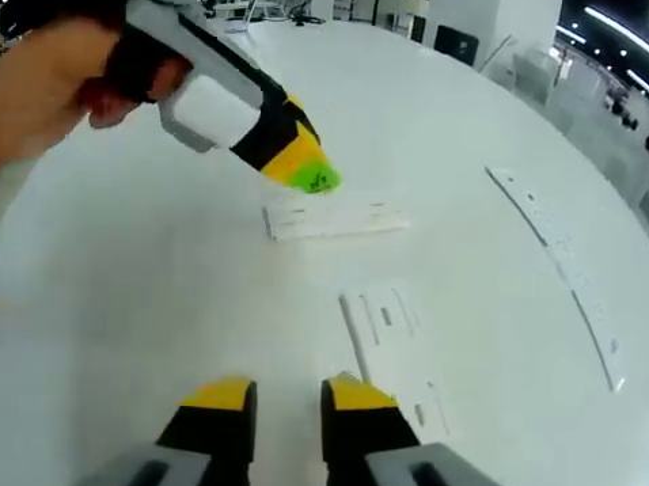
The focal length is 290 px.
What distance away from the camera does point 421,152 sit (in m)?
0.29

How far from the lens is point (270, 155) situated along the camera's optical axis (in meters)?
0.12

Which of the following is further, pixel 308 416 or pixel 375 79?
pixel 375 79

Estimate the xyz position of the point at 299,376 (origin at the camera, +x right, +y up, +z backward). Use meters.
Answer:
(-0.011, -0.067, -0.133)

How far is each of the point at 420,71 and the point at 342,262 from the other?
643mm

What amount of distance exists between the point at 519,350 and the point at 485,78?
3.366 feet

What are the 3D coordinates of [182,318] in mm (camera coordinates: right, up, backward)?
(-78, -43, -142)

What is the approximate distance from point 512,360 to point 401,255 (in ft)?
0.36

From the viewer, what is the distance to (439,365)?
0.14 meters

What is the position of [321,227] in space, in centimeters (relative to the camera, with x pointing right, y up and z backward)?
(-0.2, 1.1, -19.9)

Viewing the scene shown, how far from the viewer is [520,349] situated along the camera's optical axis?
0.15m

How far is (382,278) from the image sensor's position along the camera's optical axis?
178mm

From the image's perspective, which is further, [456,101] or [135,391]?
[456,101]

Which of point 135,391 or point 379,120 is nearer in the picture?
point 135,391

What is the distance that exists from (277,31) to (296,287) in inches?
39.41

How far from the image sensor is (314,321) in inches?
6.06

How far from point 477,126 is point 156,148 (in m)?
0.46

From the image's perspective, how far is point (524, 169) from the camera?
330 mm

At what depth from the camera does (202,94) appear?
8.2 cm

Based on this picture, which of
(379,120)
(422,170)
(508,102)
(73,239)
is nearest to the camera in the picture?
(73,239)

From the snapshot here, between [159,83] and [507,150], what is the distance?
1.471 ft

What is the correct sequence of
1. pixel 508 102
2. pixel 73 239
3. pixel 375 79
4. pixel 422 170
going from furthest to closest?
1. pixel 508 102
2. pixel 375 79
3. pixel 422 170
4. pixel 73 239

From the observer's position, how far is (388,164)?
0.27 meters
